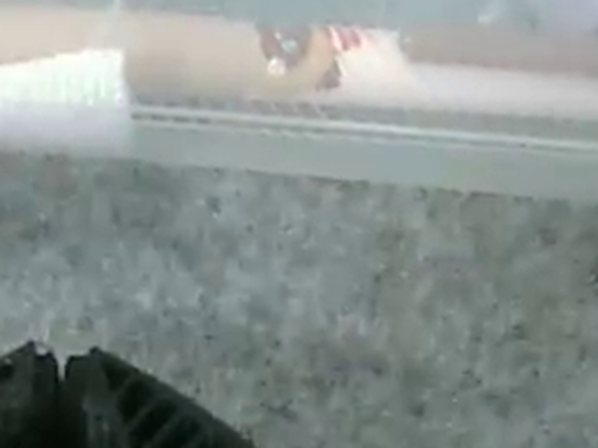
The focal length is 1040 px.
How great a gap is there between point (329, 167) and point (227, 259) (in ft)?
0.065

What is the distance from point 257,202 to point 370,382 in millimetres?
30

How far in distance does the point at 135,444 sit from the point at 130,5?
0.207 ft

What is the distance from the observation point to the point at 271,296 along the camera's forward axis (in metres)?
0.147

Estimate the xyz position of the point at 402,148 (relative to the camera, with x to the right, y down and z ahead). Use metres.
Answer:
(0.015, -0.011, 0.152)

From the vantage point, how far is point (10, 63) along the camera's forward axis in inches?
5.12

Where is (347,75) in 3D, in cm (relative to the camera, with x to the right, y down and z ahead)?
(0.7, -2.1, 14.9)

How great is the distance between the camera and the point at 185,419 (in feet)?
0.384

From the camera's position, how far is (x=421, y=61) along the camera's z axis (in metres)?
0.152

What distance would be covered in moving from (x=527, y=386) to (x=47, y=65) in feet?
0.266

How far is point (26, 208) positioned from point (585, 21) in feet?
0.278

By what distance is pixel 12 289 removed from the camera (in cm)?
14.0

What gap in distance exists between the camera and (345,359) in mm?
148

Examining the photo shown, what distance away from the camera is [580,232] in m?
0.158

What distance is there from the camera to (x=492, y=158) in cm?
15.4

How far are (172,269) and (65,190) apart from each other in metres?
0.019

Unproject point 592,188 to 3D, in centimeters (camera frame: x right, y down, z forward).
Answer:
(4.2, -0.5, 15.8)

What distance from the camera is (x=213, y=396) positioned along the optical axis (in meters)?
0.144
